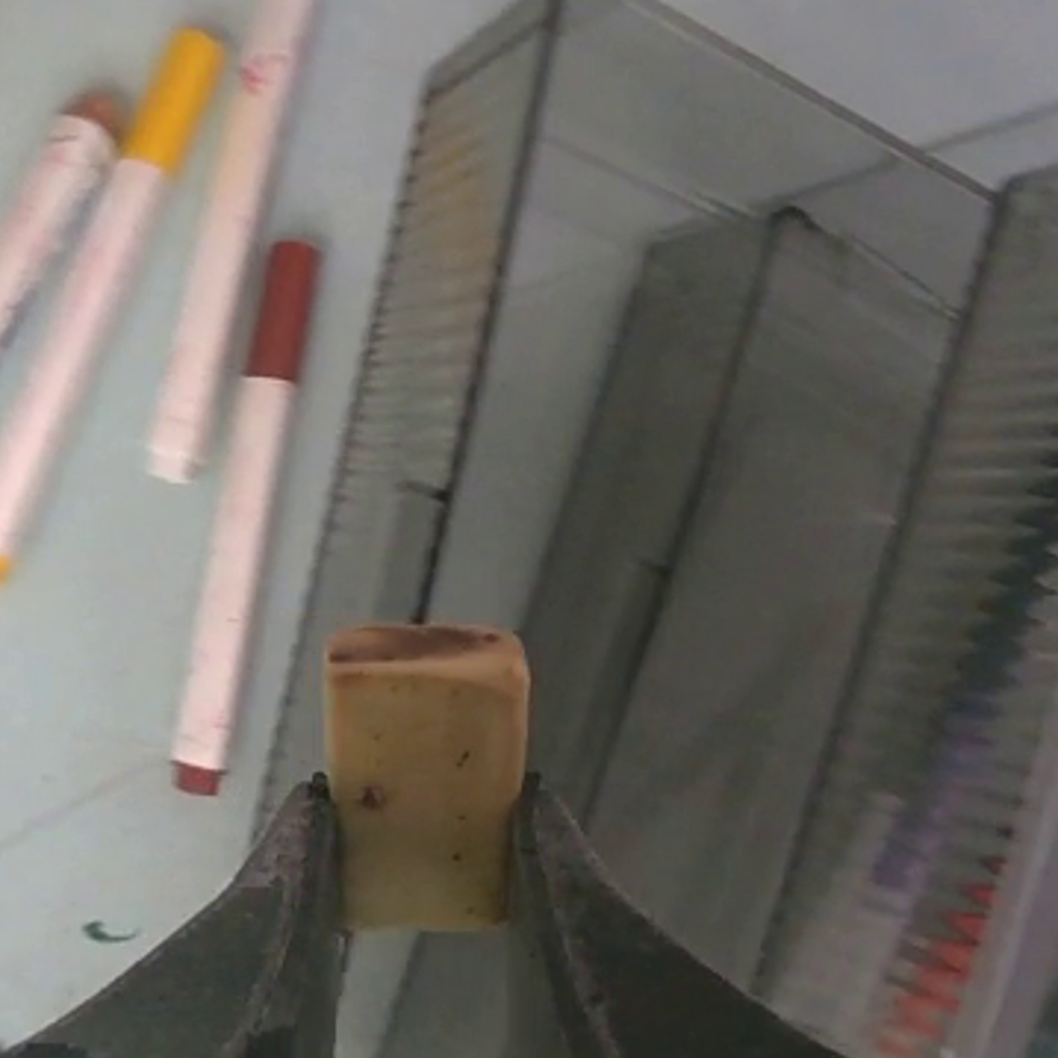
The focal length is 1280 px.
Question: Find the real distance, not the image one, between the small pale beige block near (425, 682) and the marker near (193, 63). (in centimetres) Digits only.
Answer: 18.4

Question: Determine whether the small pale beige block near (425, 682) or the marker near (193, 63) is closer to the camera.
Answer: small pale beige block

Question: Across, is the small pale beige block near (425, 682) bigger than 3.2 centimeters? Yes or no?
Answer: No.

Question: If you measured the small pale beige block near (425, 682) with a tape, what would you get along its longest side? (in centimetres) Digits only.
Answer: 3.4

